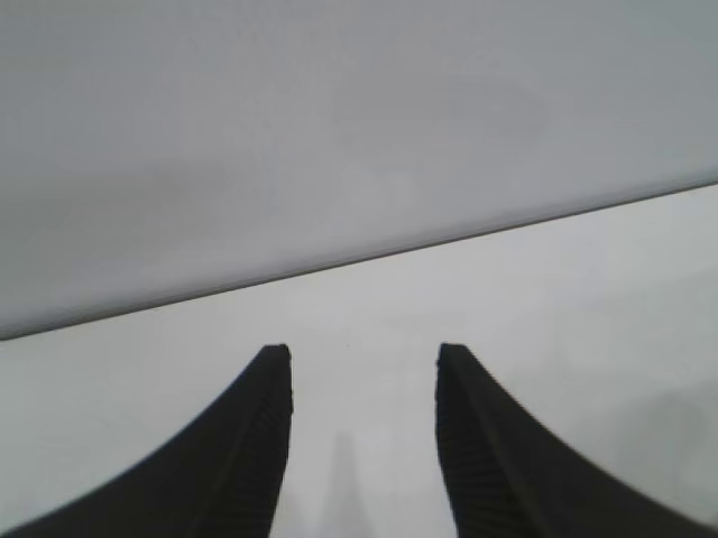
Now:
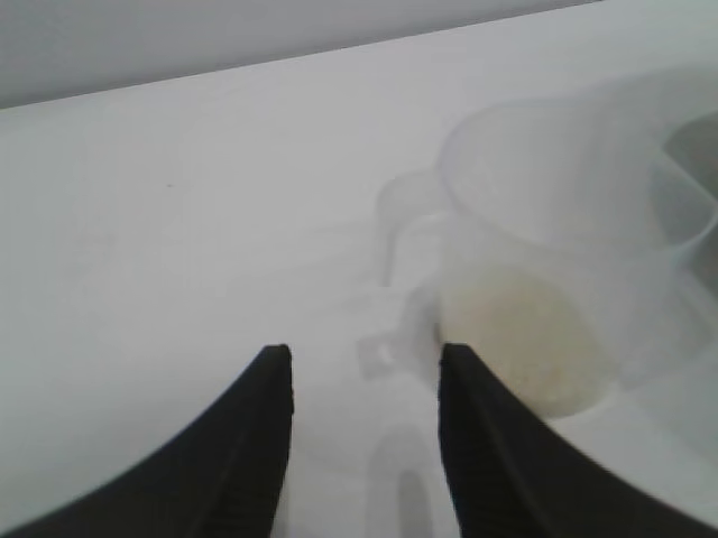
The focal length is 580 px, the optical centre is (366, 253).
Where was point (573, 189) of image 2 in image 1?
out of view
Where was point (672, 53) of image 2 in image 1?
[697, 344]
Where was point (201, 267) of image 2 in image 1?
out of view
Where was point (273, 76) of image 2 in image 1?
[195, 336]
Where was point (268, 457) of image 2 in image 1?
on the gripper
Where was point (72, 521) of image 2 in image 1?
on the gripper
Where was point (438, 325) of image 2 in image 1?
out of view
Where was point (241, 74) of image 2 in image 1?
[154, 327]
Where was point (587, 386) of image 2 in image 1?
out of view
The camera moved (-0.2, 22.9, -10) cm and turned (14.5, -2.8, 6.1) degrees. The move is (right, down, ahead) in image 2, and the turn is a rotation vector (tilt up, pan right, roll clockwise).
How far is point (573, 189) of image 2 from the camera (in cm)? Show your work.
Match in image 1: out of view, so can't triangulate
Depth by eye ≈ 27.5 cm
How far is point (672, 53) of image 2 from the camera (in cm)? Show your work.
Match in image 1: (697, 344)
Lens distortion: small
With the camera's turn undone = (697, 344) rotated by (-14.5, 2.8, -6.1) degrees = (778, 467)
Shift in y = 467 - 53 = 414 px
Pixels from centre = 467 - 253 = 214 px
Depth = (focal length * move down - pixels from centre * move ahead) / shift = (580 * 22.9 - 214 * (-10)) / 414 = (13282 - (-2140)) / 414 = 15422 / 414 = 37.3 cm
